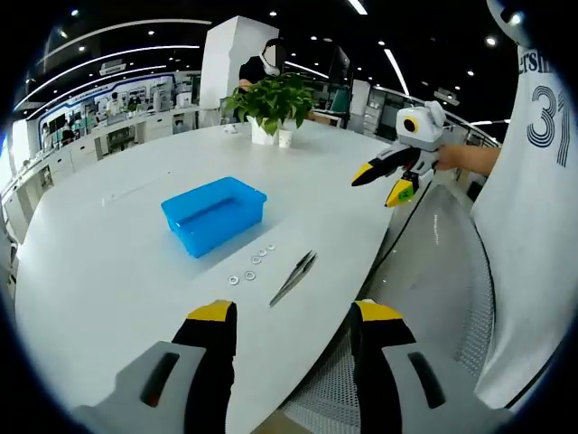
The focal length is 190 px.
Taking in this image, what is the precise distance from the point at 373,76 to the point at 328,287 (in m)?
6.42

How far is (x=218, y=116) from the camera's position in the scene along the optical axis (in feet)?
8.54

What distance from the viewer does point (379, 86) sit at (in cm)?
441.3

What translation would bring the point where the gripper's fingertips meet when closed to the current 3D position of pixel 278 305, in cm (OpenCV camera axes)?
(-2.2, 5.4, 11.6)

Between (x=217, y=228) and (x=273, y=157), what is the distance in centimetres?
46.5

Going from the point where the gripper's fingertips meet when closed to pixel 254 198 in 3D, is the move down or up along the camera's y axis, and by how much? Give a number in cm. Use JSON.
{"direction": "up", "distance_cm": 9.8}

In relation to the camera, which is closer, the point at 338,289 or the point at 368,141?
the point at 338,289

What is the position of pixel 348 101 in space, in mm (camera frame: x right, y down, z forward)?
(551, -1161, 1582)

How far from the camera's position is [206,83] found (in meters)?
2.60

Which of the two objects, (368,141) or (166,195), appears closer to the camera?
(166,195)

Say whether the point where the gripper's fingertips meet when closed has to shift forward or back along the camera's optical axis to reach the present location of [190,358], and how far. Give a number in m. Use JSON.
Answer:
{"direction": "back", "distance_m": 0.069}

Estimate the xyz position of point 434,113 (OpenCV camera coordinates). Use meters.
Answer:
(0.219, -0.162, 0.199)

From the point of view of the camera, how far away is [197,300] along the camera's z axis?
0.699 feet

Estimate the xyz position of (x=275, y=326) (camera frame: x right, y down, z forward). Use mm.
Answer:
(-20, 131, 205)

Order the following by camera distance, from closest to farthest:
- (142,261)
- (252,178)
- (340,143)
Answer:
(142,261) → (252,178) → (340,143)

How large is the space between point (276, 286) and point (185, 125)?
14.926ft

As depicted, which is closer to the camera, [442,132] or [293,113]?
[442,132]

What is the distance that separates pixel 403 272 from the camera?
26.7 centimetres

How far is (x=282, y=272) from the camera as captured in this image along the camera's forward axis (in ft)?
0.91

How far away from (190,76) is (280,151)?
5.67m

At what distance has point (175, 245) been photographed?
28.1cm

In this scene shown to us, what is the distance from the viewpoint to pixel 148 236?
281 millimetres

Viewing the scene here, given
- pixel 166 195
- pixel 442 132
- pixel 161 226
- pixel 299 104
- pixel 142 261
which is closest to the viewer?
pixel 442 132

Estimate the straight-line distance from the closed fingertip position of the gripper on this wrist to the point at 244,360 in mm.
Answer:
123

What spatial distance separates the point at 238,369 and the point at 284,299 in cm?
11.2

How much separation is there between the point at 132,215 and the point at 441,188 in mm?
671

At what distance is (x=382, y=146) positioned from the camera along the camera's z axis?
4.350 ft
